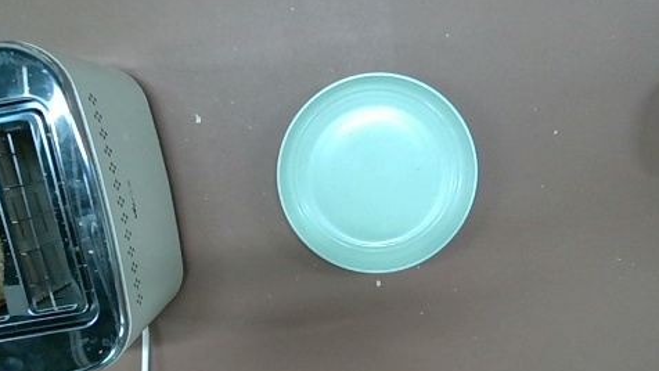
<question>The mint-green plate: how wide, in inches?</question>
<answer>7.8 in.</answer>
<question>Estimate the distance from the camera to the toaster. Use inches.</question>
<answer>14.4 in.</answer>
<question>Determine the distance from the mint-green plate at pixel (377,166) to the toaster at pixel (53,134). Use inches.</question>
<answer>11.8 in.</answer>
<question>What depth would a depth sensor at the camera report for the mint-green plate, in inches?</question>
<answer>21.5 in.</answer>
